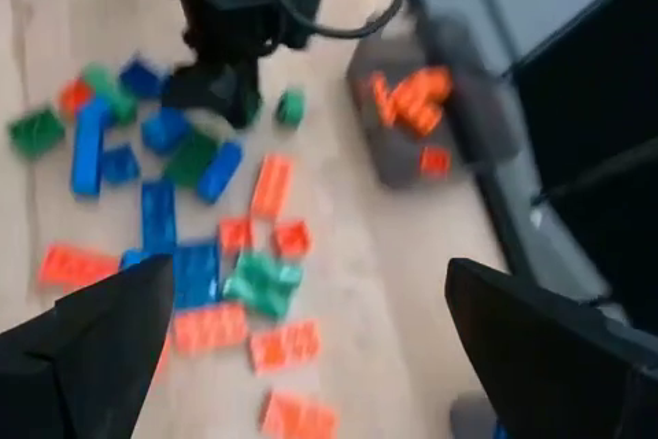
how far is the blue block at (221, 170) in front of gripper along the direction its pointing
About 33.0 centimeters along the axis.
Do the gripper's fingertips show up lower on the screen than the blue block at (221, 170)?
Yes.
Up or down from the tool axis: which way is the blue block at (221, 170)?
Shift down.
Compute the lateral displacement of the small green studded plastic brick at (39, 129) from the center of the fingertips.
Looks like 24.1 centimeters left.
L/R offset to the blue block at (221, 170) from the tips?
Roughly 6.4 centimeters left.
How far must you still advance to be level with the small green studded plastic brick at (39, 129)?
It's 33.0 centimeters.
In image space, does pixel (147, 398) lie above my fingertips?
No.
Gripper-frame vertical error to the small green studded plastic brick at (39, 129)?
Shift 3.6 centimeters down.
